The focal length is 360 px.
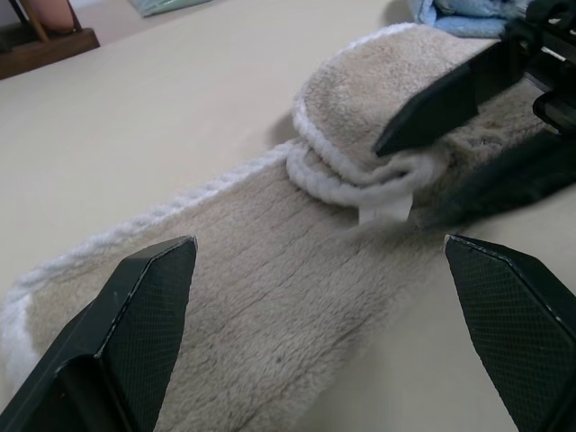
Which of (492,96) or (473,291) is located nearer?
(473,291)

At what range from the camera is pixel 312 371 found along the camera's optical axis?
12.5cm

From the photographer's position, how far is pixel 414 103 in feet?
0.521

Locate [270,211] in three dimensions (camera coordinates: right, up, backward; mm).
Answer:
(-9, 3, -183)

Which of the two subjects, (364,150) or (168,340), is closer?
(168,340)

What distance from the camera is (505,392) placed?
0.074 m

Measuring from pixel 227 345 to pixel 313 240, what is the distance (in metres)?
0.061

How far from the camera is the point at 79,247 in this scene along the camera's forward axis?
0.541 ft

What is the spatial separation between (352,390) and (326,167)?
4.34 inches

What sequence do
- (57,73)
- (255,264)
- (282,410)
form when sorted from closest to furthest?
(282,410), (255,264), (57,73)

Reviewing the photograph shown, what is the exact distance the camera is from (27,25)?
0.395m

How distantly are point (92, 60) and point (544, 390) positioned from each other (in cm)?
45.6

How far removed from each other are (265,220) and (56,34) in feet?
1.274

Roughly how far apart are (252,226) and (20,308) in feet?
0.343

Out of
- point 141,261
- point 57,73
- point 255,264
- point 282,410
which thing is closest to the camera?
point 141,261

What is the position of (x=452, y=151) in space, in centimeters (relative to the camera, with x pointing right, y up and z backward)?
(7.6, 3.1, -16.4)

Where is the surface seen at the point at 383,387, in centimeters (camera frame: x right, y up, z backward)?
(3.3, -5.8, -12.1)

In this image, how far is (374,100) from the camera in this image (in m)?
0.191

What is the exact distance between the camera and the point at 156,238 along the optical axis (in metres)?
0.171

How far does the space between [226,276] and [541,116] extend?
144 millimetres

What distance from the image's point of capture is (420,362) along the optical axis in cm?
12.7

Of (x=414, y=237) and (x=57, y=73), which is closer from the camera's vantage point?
(x=414, y=237)

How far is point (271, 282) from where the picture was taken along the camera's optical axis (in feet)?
0.495
